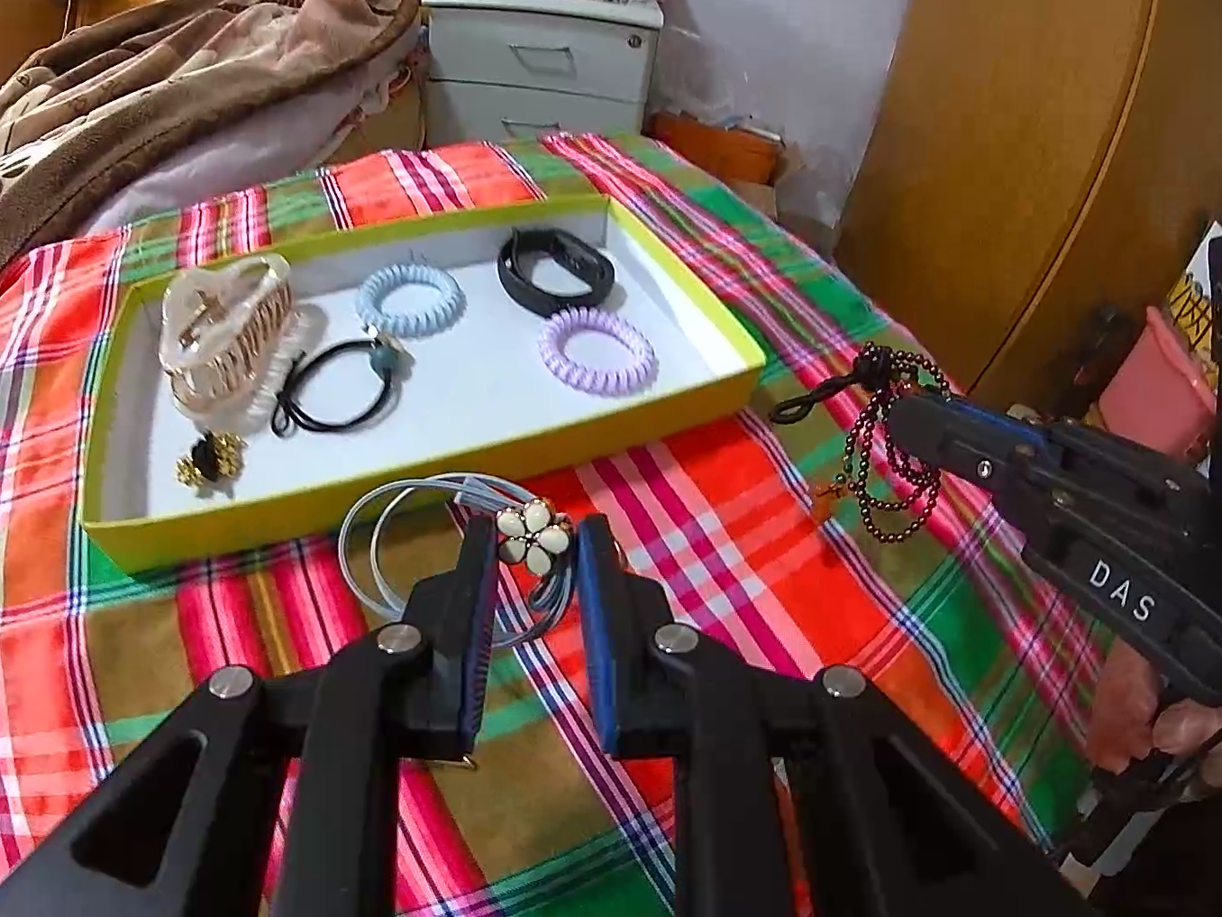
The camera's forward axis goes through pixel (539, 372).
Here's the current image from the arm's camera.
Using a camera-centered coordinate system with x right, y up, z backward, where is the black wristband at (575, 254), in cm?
(2.2, 7.2, -29.6)

